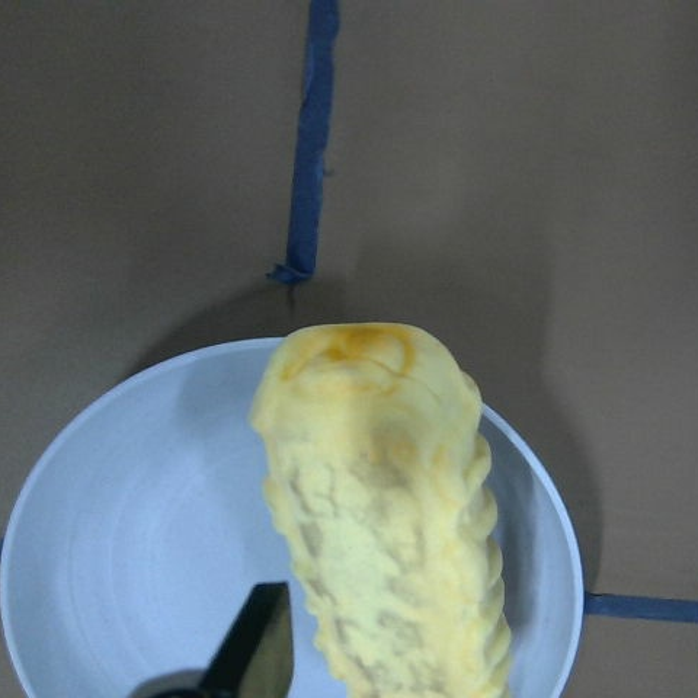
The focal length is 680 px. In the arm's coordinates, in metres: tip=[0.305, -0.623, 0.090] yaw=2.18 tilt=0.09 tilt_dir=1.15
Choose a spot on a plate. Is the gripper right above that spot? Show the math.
Plate: pixel (140, 544)
Where the gripper would land: (479, 533)
Offset right in the image ≈ -0.119 m
Offset up in the image ≈ -0.028 m
Image right, in the arm's axes = (cos(yaw), sin(yaw)) = (cos(2.18), sin(2.18)) = (-0.572, 0.820)
Image up, in the arm's axes = (-sin(yaw), cos(yaw)) = (-0.820, -0.572)
Move = offset right × image right + offset up × image up = -0.119 × (-0.572, 0.820) + (-0.028) × (-0.820, -0.572) = (0.091, -0.082) m
New position = tip + move = (0.305, -0.623) + (0.091, -0.082) = (0.396, -0.705) m
Distance to move = √(0.091² + (-0.082)²) = 0.122 m
Lined up (within 0.02 m)? 0.122 ≥ 0.02, so no
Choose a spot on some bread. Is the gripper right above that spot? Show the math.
Bread: pixel (367, 413)
Where the gripper would land: (479, 533)
Offset right in the image ≈ -0.029 m
Offset up in the image ≈ 0.039 m
Image right, in the arm's axes = (cos(yaw), sin(yaw)) = (cos(2.18), sin(2.18)) = (-0.572, 0.820)
Image up, in the arm's axes = (-sin(yaw), cos(yaw)) = (-0.820, -0.572)
Move = offset right × image right + offset up × image up = -0.029 × (-0.572, 0.820) + 0.039 × (-0.820, -0.572) = (-0.015, -0.046) m
New position = tip + move = (0.305, -0.623) + (-0.015, -0.046) = (0.290, -0.669) m
Distance to move = √((-0.015)² + (-0.046)²) = 0.048 m
Lined up (within 0.02 m)? 0.048 ≥ 0.02, so no
